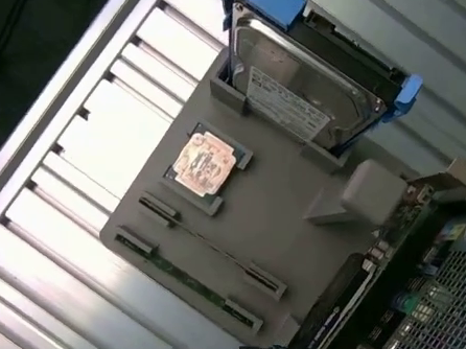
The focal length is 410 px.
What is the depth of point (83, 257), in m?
0.366
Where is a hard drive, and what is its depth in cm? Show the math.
Pixel: (303, 76)
Edges: (231, 29), (378, 120)
Size in the image = sqrt((378 - 231)^2 + (120 - 29)^2) = 173 px
Real size ≈ 10.0 cm
Depth = focal length * real size / size in the image = 410 * 10.0 / 173 = 23.7 cm
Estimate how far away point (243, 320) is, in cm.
34.2
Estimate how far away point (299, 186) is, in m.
0.359
